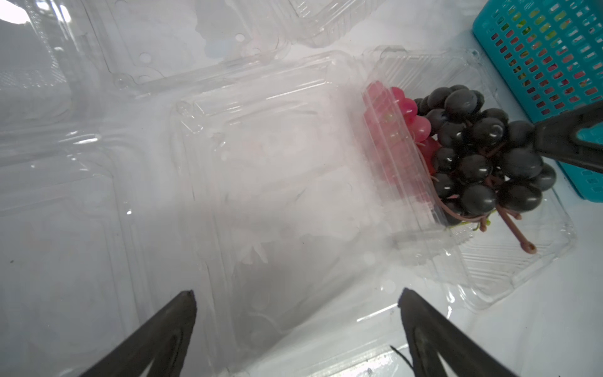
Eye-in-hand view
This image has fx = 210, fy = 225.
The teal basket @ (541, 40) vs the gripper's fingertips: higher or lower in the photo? higher
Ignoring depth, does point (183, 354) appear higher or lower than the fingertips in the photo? lower
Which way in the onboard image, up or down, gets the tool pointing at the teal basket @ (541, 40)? up
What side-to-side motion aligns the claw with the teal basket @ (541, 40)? right: 28.7 cm
